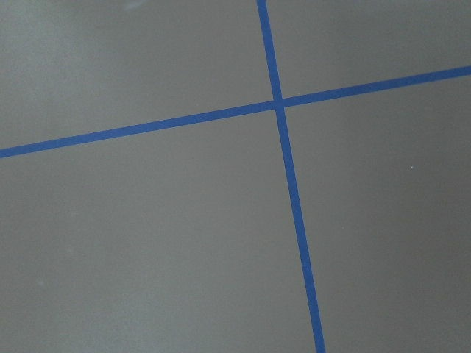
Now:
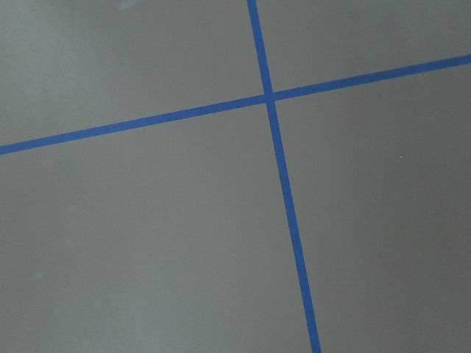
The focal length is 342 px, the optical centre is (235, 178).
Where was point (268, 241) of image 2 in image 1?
[276, 250]
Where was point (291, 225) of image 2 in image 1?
[298, 234]
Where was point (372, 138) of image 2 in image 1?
[381, 147]
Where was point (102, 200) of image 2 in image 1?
[106, 206]
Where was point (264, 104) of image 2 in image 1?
[273, 111]
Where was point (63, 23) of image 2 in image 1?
[67, 23]
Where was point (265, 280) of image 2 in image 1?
[272, 289]
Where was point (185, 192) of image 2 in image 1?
[191, 199]
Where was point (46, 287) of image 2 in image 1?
[47, 294]
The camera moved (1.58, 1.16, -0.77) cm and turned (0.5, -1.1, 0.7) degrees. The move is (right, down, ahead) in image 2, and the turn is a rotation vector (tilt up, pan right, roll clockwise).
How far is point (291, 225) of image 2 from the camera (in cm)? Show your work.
In image 1: (298, 234)
Lens distortion: small
With the camera's turn undone = (298, 234) rotated by (-0.5, 1.1, -0.7) degrees = (306, 236)
Disparity in x = 306 - 291 = 15 px
Pixels from centre = 306 - 235 = 71 px
Depth = (focal length * move right - pixels from centre * move ahead) / disparity = (342 * 1.58 - 71 * (-0.77)) / 15 = (540.36 - (-54.67)) / 15 = 595.03 / 15 = 39.7 cm
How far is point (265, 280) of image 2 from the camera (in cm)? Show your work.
In image 1: (272, 289)
Lens distortion: small
With the camera's turn undone = (272, 289) rotated by (-0.5, 1.1, -0.7) degrees = (280, 292)
Disparity in x = 280 - 265 = 15 px
Pixels from centre = 280 - 235 = 45 px
Depth = (focal length * move right - pixels from centre * move ahead) / disparity = (342 * 1.58 - 45 * (-0.77)) / 15 = (540.36 - (-34.65)) / 15 = 575.01 / 15 = 38.3 cm
